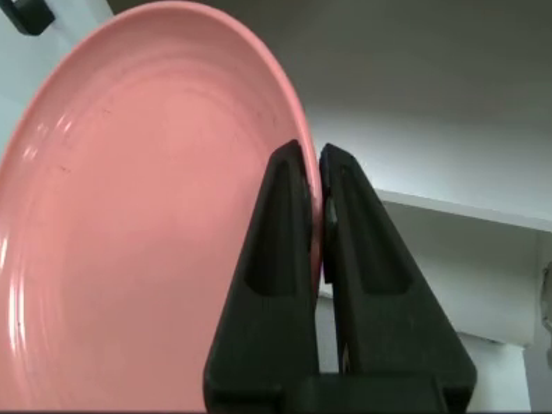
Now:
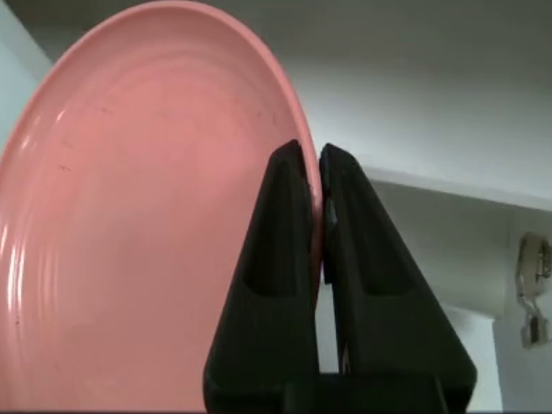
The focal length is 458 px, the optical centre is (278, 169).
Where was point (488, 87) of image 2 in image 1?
[504, 132]
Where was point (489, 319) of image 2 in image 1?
[521, 347]
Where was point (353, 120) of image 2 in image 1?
[393, 158]
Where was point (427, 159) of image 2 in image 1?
[453, 189]
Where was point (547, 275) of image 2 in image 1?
out of view
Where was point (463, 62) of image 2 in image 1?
[483, 112]
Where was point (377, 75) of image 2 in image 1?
[412, 123]
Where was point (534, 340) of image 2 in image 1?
out of view
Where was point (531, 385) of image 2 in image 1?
out of view
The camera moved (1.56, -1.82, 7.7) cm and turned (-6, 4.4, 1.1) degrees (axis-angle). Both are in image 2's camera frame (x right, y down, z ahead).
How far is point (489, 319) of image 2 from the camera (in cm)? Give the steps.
Same point in image 1: (521, 347)
Lens distortion: small
Corrected for the turn = (521, 347) rotated by (6, -4.4, -1.1) degrees = (473, 284)
Disparity in y = 284 - 319 = -35 px
Pixels from centre = 284 - 169 = 115 px
Depth = (focal length * move down - pixels from centre * move ahead) / disparity = (458 * (-1.82) - 115 * 7.7) / (-35) = (-833.56 - 885.5) / (-35) = -1719.06 / (-35) = 49.1 cm
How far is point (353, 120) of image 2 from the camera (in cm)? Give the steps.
Same point in image 1: (393, 158)
Lens distortion: small
Corrected for the turn = (393, 158) rotated by (6, -4.4, -1.1) degrees = (356, 108)
Disparity in y = 108 - 120 = -12 px
Pixels from centre = 108 - 169 = -61 px
Depth = (focal length * move down - pixels from centre * move ahead) / disparity = (458 * (-1.82) - (-61) * 7.7) / (-12) = (-833.56 - (-469.7)) / (-12) = -363.86 / (-12) = 30.3 cm
